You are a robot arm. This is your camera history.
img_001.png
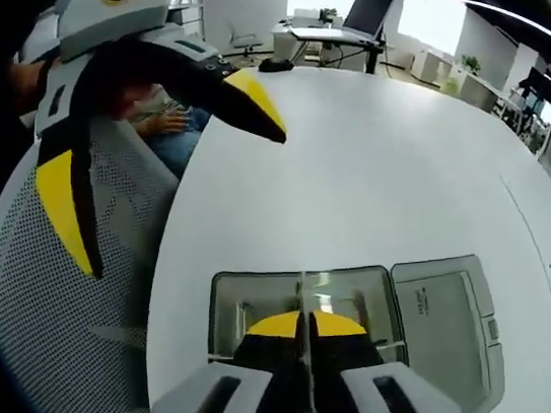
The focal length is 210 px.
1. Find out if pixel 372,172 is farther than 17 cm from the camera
yes
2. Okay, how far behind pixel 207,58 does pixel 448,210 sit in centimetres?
10.6 cm
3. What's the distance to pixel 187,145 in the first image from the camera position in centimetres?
60.2 cm
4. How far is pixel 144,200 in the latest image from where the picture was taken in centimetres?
20.9 cm
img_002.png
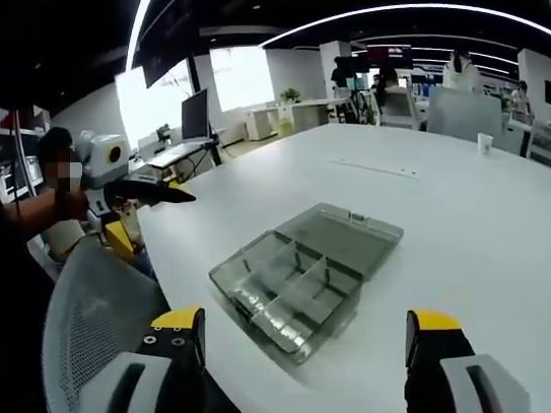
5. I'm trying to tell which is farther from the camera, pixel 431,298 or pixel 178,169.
pixel 178,169
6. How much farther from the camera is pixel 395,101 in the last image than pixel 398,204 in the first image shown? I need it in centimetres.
148.4 cm
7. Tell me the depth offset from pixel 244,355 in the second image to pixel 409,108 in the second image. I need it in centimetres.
143.3 cm
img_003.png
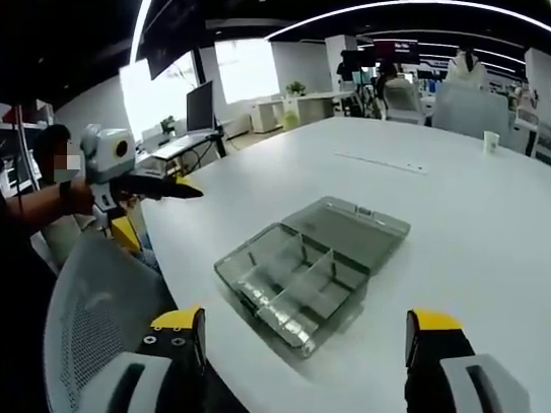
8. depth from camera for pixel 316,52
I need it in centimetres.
517.4 cm
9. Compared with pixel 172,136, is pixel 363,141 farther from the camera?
no
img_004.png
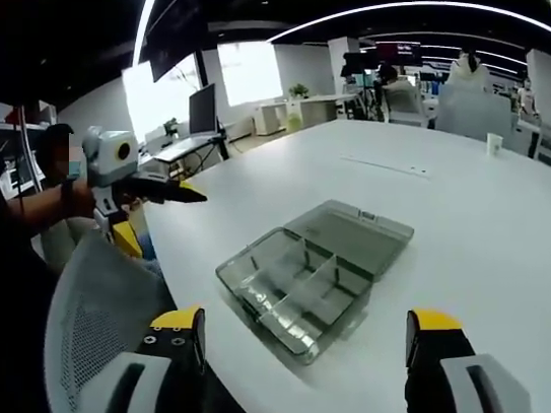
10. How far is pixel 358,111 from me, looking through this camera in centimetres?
401.6 cm
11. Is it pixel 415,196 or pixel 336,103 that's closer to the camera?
pixel 415,196
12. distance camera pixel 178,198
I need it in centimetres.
26.4 cm
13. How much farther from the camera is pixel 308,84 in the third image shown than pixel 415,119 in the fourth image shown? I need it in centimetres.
372.8 cm
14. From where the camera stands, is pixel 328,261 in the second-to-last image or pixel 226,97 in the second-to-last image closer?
pixel 328,261 in the second-to-last image
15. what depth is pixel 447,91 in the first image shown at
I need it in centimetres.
249.3 cm
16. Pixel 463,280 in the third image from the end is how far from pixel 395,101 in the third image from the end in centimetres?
211.1 cm
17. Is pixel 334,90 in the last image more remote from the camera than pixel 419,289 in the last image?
yes
